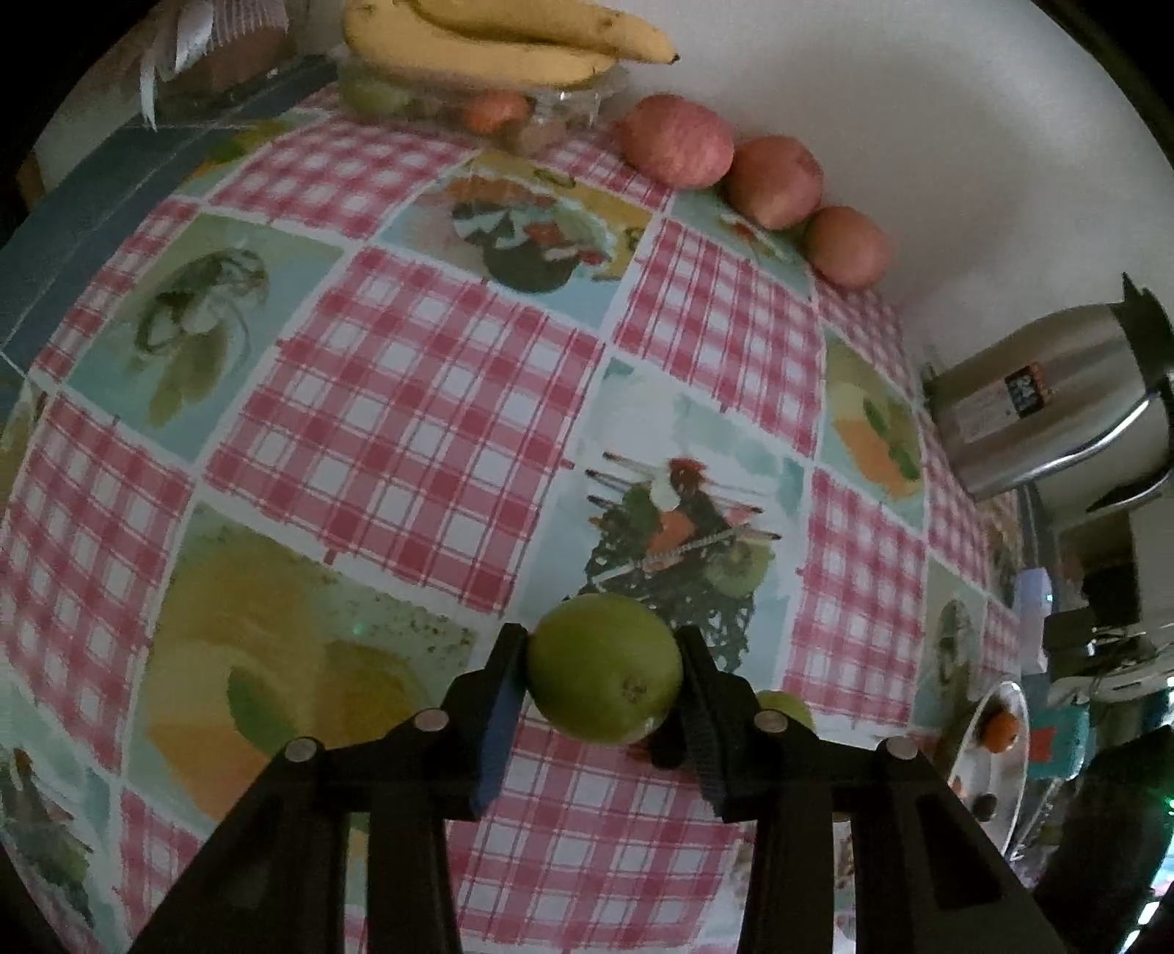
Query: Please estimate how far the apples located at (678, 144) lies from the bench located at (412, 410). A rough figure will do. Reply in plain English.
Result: Just about 24 cm.
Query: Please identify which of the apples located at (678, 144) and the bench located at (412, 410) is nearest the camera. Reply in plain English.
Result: The bench.
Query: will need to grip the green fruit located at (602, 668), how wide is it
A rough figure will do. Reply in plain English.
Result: 4 cm, roughly.
